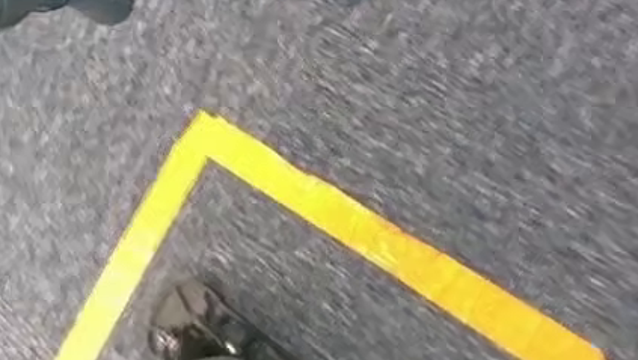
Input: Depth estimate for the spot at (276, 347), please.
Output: 52.2 centimetres from the camera.
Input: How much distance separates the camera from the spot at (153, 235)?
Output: 56.0 centimetres or so.
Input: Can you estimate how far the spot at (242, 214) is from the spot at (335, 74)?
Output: 13.6 centimetres
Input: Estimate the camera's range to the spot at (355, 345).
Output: About 50.7 centimetres from the camera.
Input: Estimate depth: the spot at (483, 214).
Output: The spot at (483, 214) sits about 47.8 centimetres away.
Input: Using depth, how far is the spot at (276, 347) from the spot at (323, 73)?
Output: That's roughly 21.7 centimetres.
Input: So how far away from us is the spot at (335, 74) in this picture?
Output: Somewhere near 50.7 centimetres.
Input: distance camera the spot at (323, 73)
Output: Maybe 51.0 centimetres.
